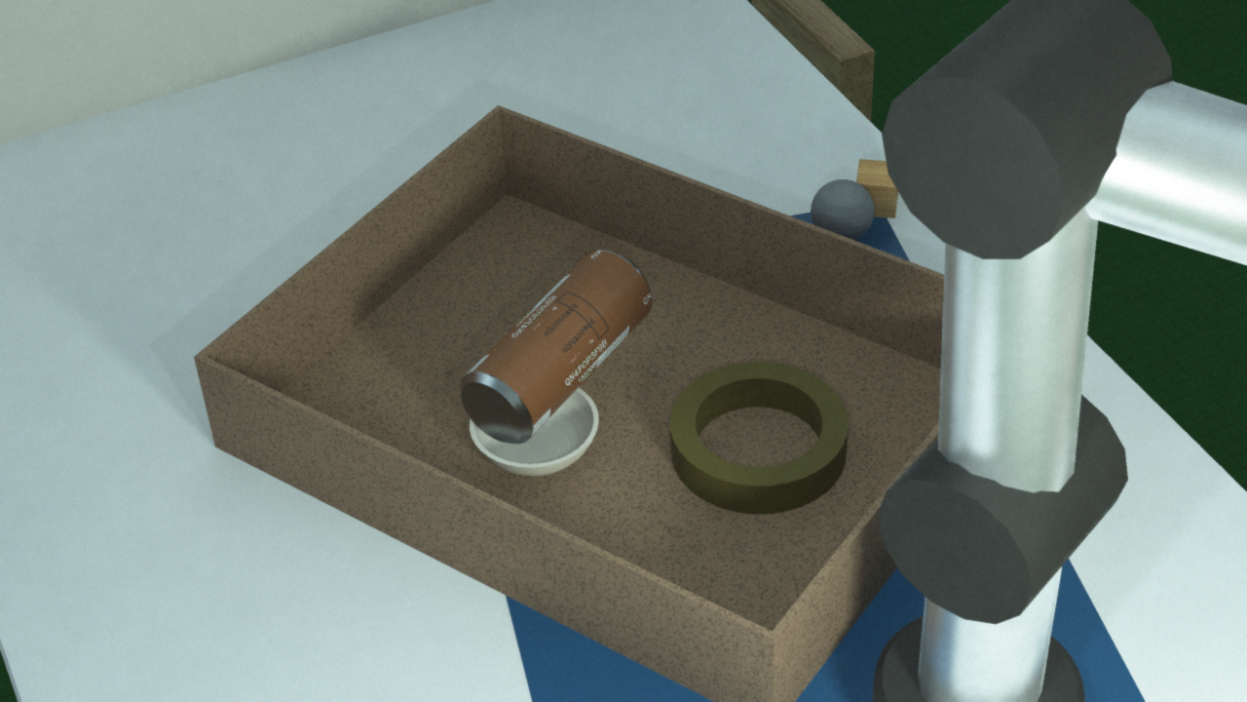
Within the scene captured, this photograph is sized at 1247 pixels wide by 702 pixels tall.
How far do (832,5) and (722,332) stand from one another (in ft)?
6.38

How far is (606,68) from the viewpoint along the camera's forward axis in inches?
60.78

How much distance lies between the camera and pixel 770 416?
1.25m

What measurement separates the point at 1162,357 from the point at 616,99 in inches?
49.12

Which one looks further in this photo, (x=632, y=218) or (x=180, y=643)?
(x=632, y=218)

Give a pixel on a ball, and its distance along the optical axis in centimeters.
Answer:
(843, 209), 134.8 centimeters

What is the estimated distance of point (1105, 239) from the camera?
271.7 cm

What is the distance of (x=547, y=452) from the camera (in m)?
1.23

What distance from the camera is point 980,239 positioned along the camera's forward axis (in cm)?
81.5

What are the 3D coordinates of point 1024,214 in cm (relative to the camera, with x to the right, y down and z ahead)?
(15.6, -5.3, 79.2)

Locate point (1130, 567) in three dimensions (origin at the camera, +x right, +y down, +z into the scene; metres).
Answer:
(0.288, 0.123, 1.155)

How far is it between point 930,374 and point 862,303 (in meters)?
0.06

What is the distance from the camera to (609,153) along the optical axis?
134.0 cm

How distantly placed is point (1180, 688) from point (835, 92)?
579 millimetres

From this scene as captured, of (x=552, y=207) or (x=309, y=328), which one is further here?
(x=552, y=207)

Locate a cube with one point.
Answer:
[879, 186]

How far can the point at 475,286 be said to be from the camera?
1.35m

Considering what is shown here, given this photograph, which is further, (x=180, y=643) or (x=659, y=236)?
(x=659, y=236)

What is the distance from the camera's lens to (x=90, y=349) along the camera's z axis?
132.5cm
